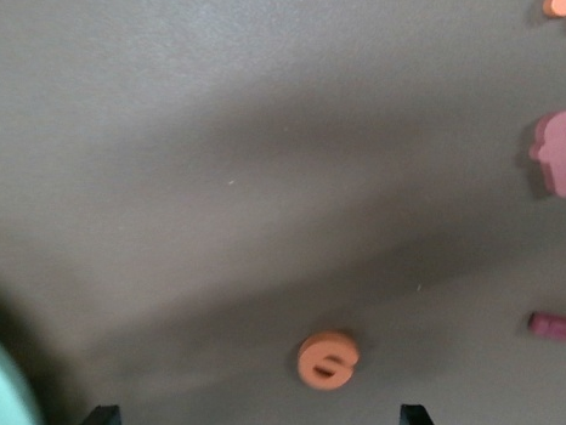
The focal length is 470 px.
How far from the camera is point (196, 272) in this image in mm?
200

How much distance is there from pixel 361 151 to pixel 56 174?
0.398 ft

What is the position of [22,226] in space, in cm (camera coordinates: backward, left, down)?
(-19.4, 10.7, 0.6)

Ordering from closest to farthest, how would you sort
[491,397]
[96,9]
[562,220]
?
[96,9], [562,220], [491,397]

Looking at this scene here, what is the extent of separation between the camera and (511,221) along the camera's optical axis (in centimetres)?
19.4

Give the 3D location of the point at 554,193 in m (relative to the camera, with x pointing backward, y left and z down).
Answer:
(-0.187, -0.109, -0.008)

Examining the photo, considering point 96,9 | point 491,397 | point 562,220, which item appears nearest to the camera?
point 96,9

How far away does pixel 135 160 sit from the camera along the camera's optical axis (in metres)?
0.188

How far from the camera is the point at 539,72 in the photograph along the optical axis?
178 mm

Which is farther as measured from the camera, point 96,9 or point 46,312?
point 46,312

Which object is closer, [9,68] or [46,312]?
[9,68]

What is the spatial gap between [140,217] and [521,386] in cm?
19.1

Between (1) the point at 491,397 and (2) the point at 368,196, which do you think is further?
(1) the point at 491,397

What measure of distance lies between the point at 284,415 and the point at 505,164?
0.492ft

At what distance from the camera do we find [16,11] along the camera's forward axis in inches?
6.82

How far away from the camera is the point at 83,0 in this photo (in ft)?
0.565

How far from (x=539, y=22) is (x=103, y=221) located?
7.26 inches

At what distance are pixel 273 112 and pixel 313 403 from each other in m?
0.135

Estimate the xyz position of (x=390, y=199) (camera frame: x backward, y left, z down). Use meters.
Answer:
(-0.192, -0.044, -0.005)

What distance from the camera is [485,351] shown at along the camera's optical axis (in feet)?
0.692

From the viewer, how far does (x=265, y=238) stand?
0.196 meters

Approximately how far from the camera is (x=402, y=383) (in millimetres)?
215
